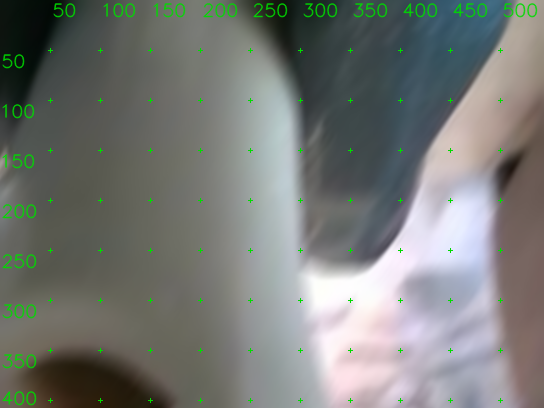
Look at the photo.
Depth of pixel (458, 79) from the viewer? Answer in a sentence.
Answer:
The image puts pixel (458, 79) at a depth of 2.8 inches.
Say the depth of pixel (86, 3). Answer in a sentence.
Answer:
Pixel (86, 3) sits 2.6 inches from the camera.
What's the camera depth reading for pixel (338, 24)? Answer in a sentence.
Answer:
The estimated depth of pixel (338, 24) from the camera is 2.4 inches.
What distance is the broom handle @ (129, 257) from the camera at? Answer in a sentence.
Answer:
The distance from the camera to the broom handle @ (129, 257) is 2.2 inches.
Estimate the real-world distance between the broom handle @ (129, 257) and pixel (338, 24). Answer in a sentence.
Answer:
The Euclidean distance from the broom handle @ (129, 257) to pixel (338, 24) measures 0.9 inches.
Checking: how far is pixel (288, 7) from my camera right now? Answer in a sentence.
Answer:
In this image, the depth of pixel (288, 7) is roughly 2.7 inches.
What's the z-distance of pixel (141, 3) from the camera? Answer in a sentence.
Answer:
By my estimate, pixel (141, 3) is 2.6 inches from the camera.
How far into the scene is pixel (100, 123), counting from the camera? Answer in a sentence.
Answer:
Seen from the camera, pixel (100, 123) lies at a depth of 2.3 inches.
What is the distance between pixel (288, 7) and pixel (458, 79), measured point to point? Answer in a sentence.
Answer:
From pixel (288, 7) to pixel (458, 79) it is 0.6 inches.
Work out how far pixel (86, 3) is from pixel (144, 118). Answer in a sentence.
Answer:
A straight line from pixel (86, 3) to pixel (144, 118) would be 0.6 inches long.
